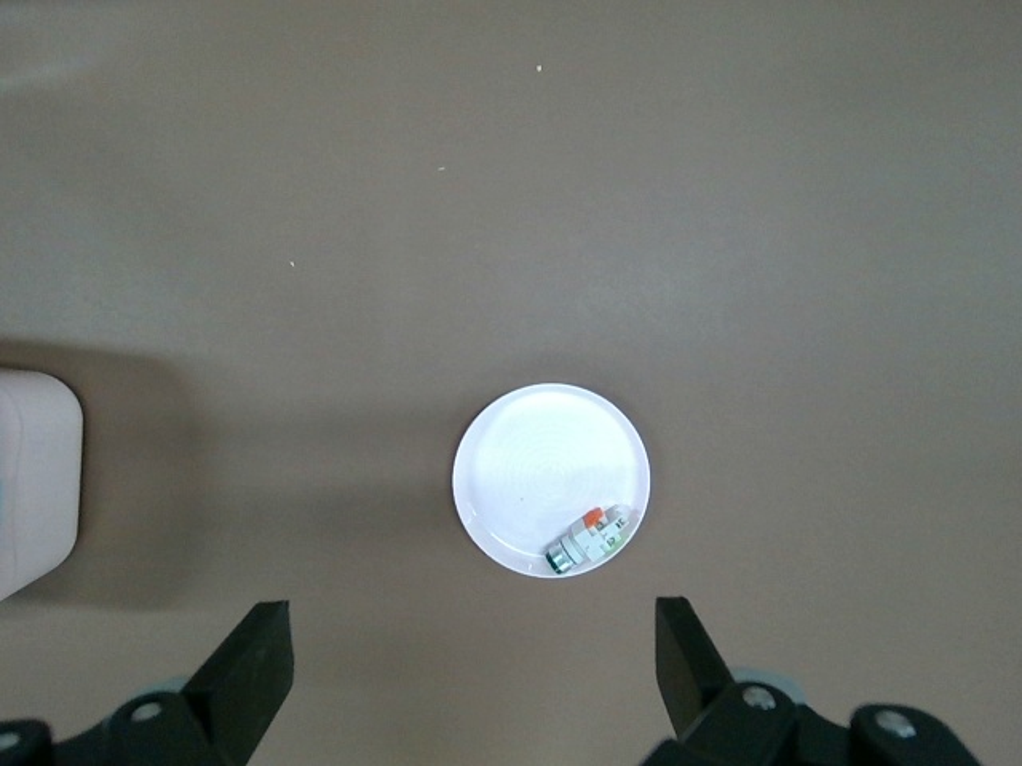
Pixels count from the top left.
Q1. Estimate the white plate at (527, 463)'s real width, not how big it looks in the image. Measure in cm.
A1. Roughly 18.5 cm

